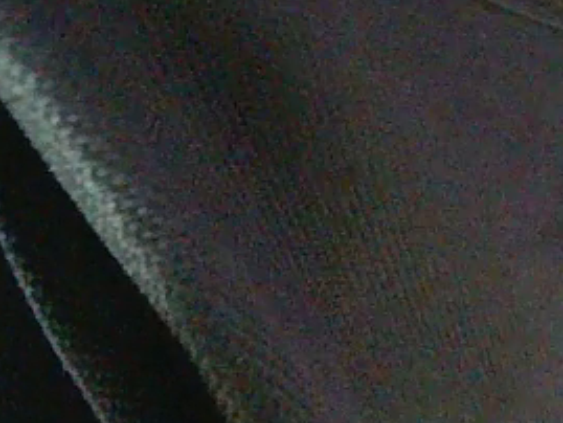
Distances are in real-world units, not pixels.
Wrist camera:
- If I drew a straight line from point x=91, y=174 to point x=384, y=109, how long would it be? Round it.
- Looks like 2in.
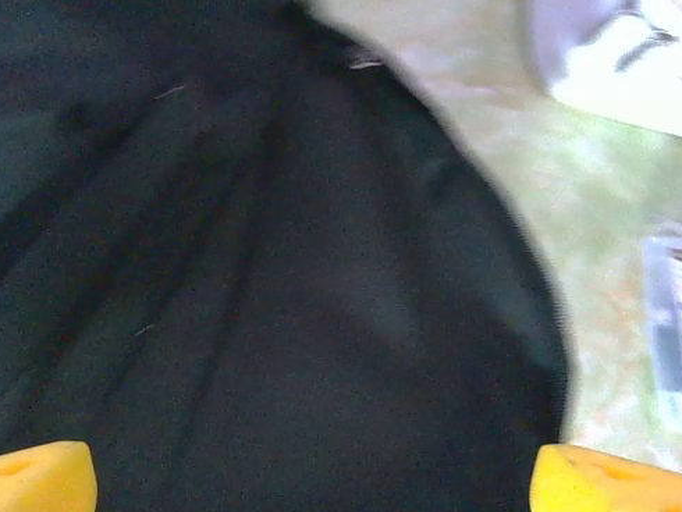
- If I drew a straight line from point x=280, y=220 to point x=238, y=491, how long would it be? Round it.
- Looks like 5in.
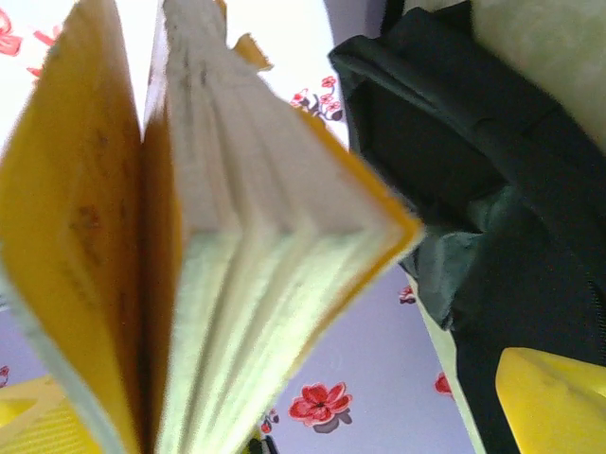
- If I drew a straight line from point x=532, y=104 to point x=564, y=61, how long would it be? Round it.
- Looks like 1in.
